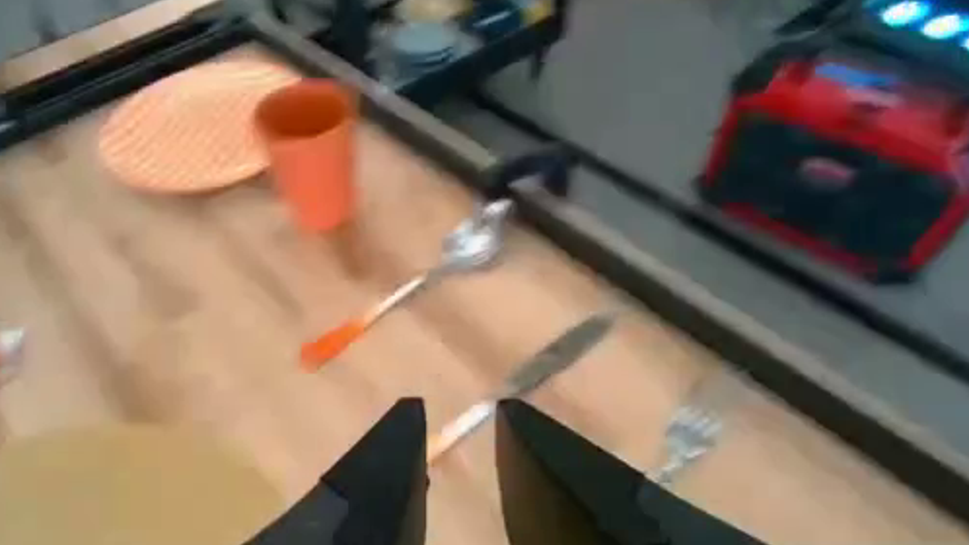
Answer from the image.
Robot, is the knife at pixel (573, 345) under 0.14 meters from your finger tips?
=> No
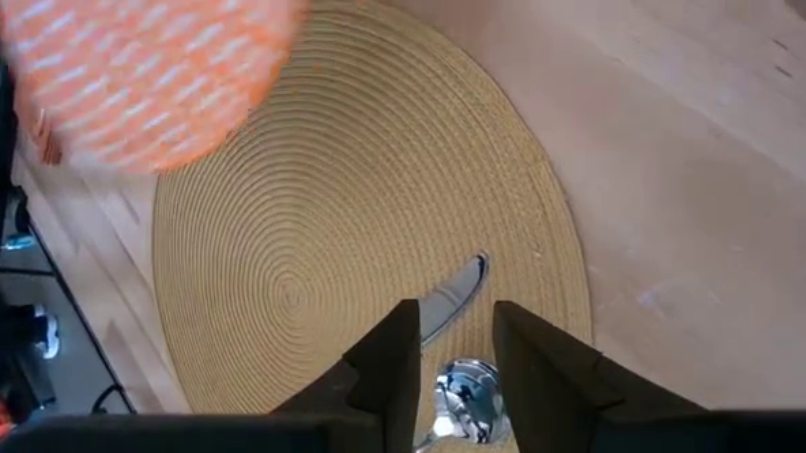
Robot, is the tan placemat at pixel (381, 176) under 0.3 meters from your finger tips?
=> Yes
